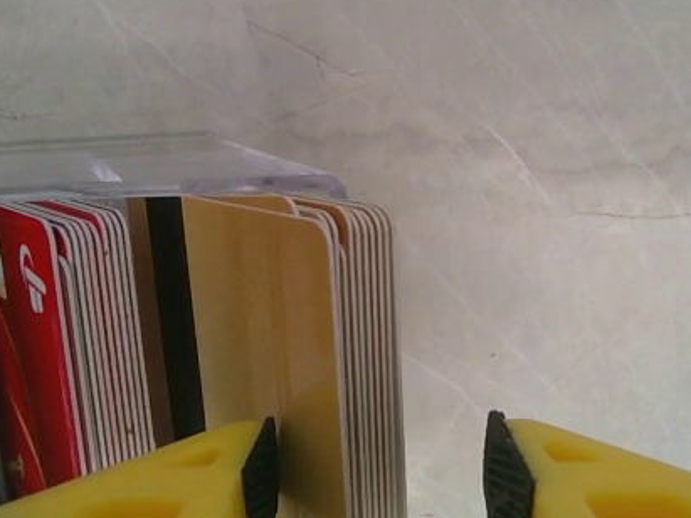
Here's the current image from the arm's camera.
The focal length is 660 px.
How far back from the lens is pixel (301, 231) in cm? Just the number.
8.2
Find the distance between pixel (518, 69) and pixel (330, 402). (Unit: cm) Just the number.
10.6
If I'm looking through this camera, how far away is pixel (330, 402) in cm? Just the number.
8.6
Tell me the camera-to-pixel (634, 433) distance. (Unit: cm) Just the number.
19.0
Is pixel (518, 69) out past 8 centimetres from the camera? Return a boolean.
True
